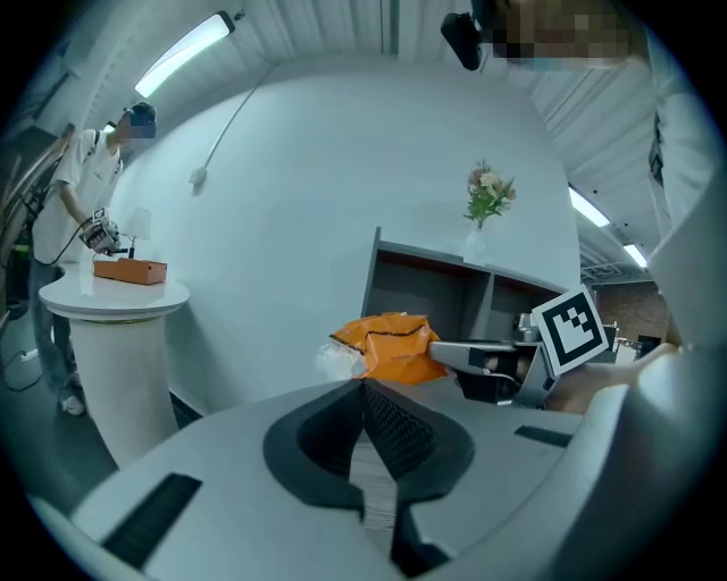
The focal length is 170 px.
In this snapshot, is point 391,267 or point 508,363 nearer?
point 508,363

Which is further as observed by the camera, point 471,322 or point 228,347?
point 228,347

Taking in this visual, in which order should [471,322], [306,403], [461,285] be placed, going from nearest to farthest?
[306,403] < [471,322] < [461,285]

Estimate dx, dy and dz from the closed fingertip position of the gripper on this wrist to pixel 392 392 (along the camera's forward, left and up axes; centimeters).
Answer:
(-2.3, -0.8, -0.3)

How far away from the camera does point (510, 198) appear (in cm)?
38.0

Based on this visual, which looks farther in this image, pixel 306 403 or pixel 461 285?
pixel 461 285

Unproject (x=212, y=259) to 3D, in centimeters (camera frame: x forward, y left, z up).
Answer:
(61.7, 67.9, 14.1)

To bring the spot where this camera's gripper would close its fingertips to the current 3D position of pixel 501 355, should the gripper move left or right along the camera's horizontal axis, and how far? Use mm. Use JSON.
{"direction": "right", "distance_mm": 131}

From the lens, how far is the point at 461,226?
53.9cm

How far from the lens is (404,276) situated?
0.536 metres

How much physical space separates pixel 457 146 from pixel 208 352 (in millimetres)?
1429

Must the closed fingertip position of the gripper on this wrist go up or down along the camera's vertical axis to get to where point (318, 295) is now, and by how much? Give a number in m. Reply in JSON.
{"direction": "up", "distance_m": 0.036}

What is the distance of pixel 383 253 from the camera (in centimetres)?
45.7

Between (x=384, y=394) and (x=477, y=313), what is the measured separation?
462 millimetres

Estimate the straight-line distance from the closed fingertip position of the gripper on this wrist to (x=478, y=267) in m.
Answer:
0.422

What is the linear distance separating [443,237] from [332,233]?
385 mm

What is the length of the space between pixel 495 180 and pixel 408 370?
522mm

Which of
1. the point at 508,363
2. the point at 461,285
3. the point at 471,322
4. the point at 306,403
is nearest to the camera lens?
the point at 306,403

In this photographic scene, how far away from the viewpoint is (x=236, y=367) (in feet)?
1.949

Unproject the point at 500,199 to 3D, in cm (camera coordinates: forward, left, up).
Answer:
(38.4, -39.2, 26.5)

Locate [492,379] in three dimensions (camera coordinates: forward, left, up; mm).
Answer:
(155, -145, -101)

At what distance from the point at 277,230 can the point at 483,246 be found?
710 mm

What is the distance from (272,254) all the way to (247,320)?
10.95 inches

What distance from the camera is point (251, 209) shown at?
60.8 centimetres

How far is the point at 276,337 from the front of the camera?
0.582m

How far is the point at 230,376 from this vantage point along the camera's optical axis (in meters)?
0.597

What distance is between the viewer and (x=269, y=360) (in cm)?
58.2
